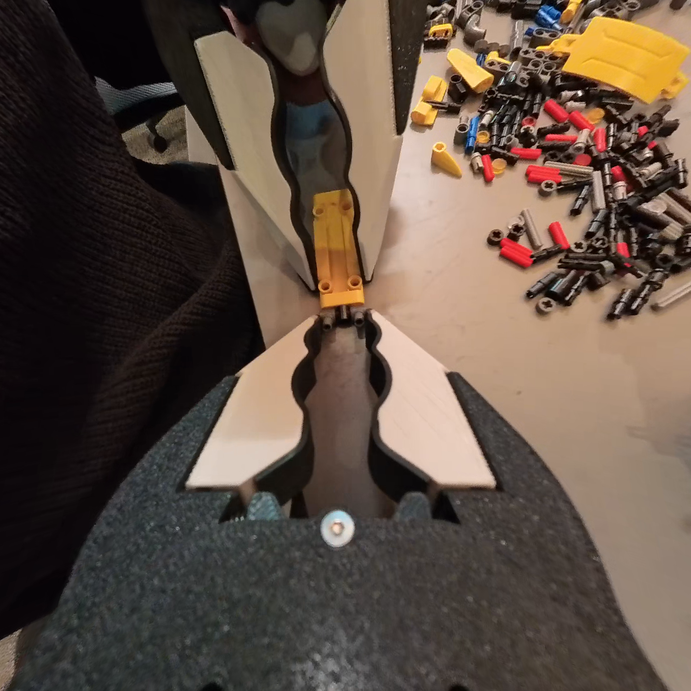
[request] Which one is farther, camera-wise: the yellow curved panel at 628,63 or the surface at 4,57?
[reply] the yellow curved panel at 628,63
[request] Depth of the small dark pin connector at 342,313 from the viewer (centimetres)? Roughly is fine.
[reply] 15 centimetres
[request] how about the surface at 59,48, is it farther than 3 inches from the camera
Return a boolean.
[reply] true
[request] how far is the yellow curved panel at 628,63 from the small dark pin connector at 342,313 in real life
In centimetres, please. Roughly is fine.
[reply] 20 centimetres
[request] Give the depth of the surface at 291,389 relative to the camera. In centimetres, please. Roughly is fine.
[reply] 9 centimetres
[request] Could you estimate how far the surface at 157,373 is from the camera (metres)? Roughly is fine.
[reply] 0.17 metres
